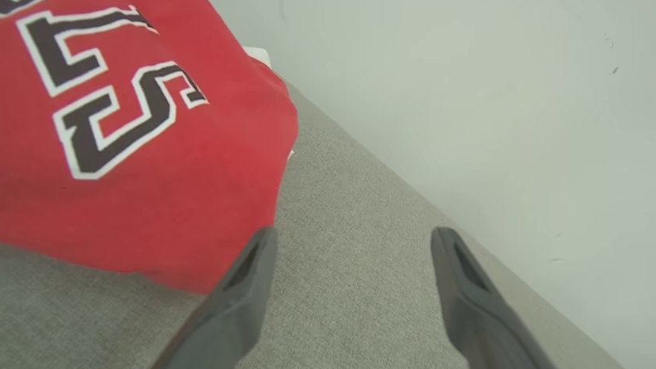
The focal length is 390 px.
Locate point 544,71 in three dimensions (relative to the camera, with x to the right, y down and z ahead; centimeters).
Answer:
(27.6, -14.4, 48.0)

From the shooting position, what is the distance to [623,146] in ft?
1.61

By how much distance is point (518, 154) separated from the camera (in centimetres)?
53.3

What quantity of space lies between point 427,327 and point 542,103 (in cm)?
38.0

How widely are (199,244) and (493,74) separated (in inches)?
18.57

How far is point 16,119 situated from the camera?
4.53 inches

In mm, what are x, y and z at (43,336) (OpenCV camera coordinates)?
(-109, 58, 149)

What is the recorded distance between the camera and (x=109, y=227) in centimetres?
13.2

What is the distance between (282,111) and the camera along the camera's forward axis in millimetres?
203

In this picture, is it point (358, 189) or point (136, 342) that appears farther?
point (358, 189)

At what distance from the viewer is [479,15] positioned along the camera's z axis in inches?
18.74

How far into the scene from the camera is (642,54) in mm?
441

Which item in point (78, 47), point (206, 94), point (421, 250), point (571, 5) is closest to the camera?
point (78, 47)

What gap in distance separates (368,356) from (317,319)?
36 millimetres

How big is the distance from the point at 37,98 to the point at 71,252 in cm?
5.0

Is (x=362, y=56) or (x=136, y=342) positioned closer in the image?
(x=136, y=342)

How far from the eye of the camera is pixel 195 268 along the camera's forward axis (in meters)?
0.15

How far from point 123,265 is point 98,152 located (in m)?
0.04

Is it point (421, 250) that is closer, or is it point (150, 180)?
point (150, 180)

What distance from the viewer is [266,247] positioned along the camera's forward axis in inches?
3.77

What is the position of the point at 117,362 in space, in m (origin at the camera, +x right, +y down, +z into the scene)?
(-0.085, 0.071, 0.155)

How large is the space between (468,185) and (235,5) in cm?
42.5

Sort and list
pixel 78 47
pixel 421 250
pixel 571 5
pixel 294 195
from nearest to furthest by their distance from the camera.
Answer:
pixel 78 47
pixel 294 195
pixel 421 250
pixel 571 5
